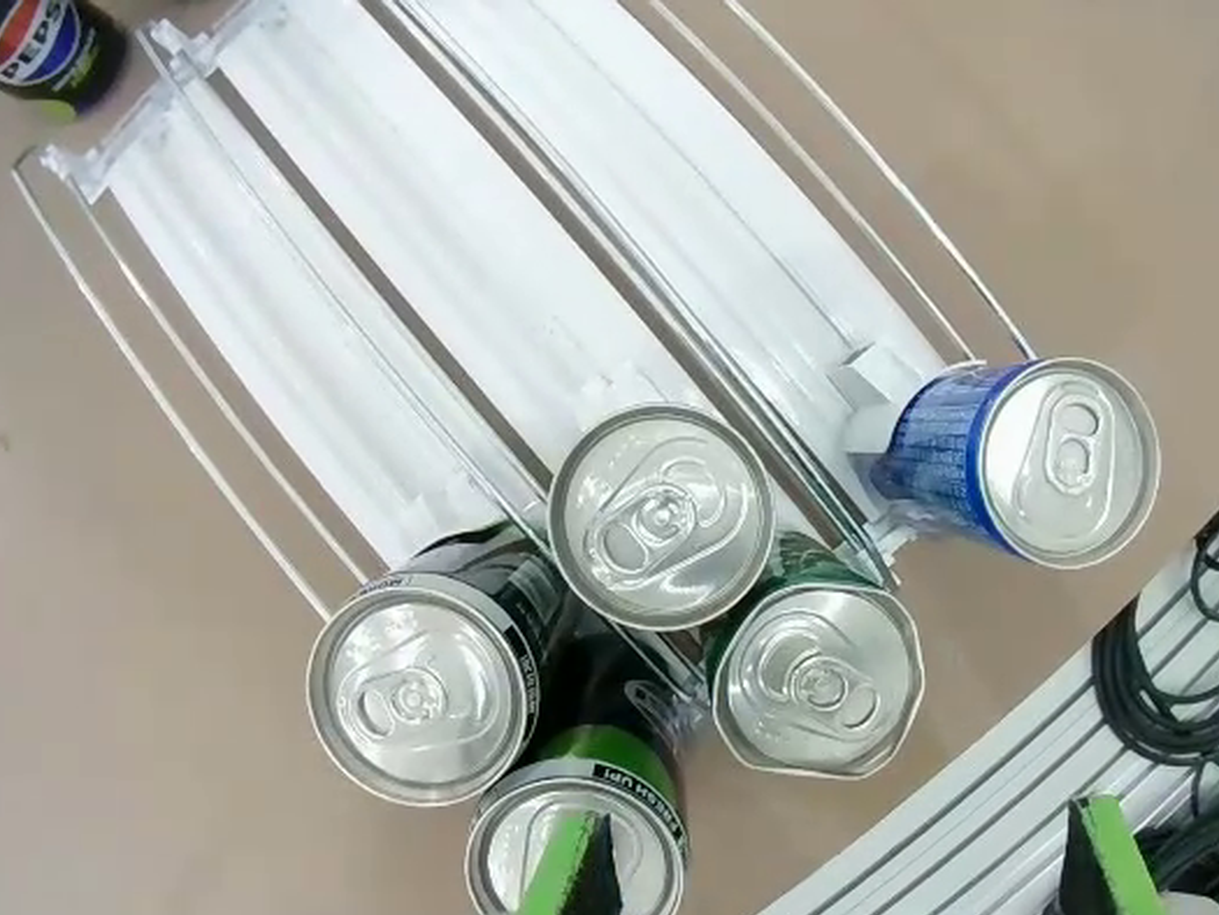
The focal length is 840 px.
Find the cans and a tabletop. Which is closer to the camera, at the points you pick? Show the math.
Cans: pixel (658, 516), depth ≈ 18.3 cm
Tabletop: pixel (1129, 166), depth ≈ 31.5 cm
Compare the depths: 18.3 < 31.5
Answer: cans
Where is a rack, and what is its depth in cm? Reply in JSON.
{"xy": [409, 245], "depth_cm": 29.5}
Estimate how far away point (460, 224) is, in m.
0.29
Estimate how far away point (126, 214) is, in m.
0.28
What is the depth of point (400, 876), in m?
0.34
